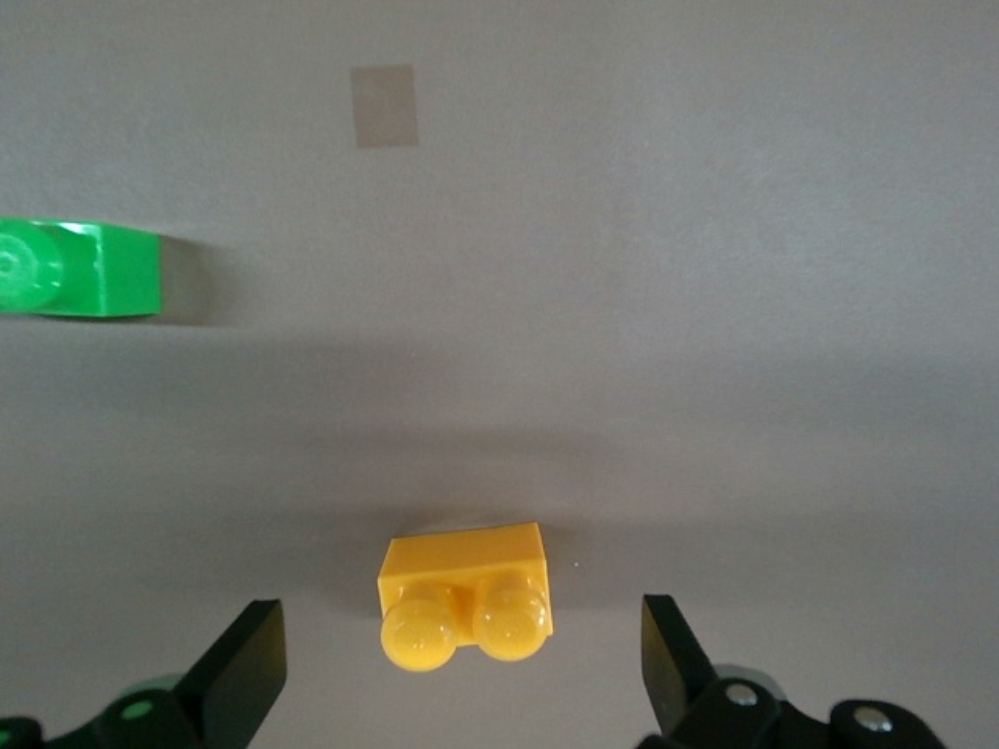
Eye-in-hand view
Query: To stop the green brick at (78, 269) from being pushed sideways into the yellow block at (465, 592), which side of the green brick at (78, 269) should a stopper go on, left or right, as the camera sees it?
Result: right
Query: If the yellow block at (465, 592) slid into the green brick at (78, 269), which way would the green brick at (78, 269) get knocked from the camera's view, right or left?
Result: left
